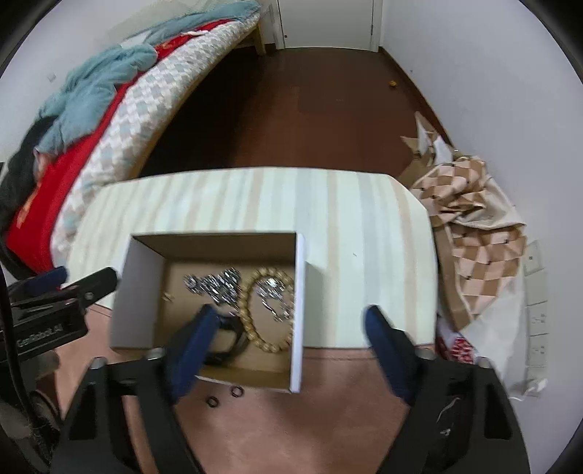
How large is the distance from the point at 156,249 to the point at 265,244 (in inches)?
5.25

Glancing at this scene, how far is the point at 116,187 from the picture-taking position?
32.3cm

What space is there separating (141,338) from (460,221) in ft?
2.295

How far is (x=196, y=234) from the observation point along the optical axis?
0.185m

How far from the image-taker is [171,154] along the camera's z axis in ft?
3.190

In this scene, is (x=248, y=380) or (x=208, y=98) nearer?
(x=248, y=380)

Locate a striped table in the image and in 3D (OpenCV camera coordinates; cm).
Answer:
[328,204], at (4.5, -5.1, 26.0)

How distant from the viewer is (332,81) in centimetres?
112.8

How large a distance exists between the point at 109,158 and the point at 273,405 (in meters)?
0.569

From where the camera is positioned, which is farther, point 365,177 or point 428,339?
point 365,177

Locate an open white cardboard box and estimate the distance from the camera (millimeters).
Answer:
(300, 310), 151 millimeters

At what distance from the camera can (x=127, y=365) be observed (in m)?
0.061

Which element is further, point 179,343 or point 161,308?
point 161,308

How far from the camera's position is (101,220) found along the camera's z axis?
0.298 m

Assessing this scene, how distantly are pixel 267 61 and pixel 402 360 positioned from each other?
6.611ft

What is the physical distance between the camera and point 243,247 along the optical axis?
8.07 inches

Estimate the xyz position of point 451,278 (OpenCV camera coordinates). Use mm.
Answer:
(399, 75, 447)

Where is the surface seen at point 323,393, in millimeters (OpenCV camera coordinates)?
(32, 143, 185)

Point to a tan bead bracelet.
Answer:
(251, 329)

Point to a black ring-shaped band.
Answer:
[237,345]

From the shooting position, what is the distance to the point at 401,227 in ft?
0.765

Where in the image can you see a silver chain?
(215, 283)
